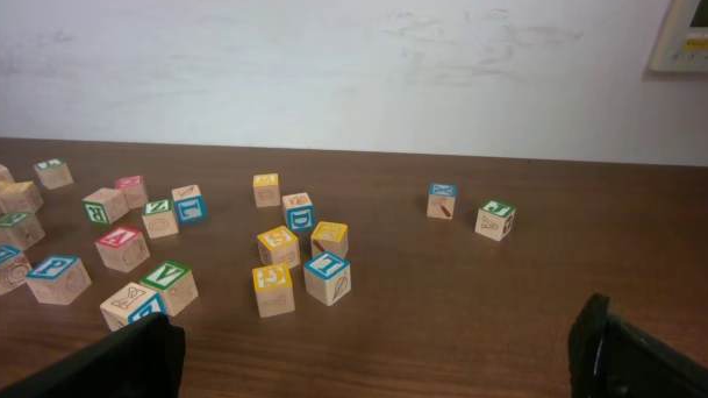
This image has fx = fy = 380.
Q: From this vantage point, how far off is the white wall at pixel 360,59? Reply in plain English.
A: It's roughly 558 mm from the lens.
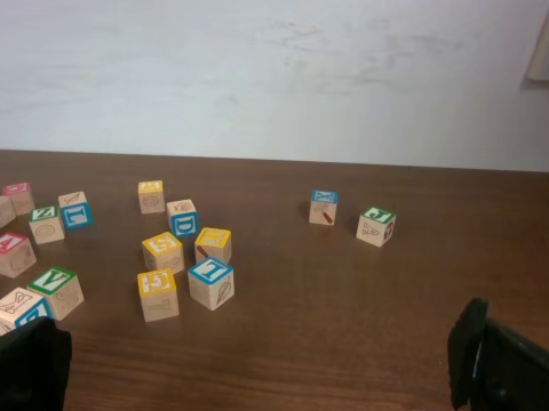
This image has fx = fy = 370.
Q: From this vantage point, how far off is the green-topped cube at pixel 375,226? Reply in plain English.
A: It's roughly 425 mm from the lens.
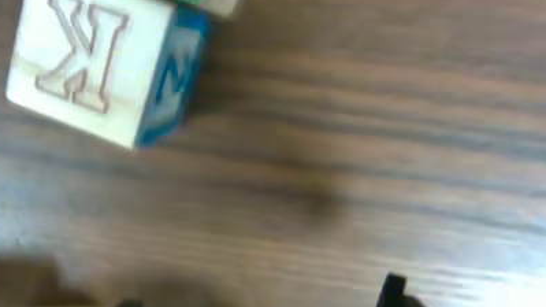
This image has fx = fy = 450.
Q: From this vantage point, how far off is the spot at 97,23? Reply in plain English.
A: It's roughly 85 mm from the lens.
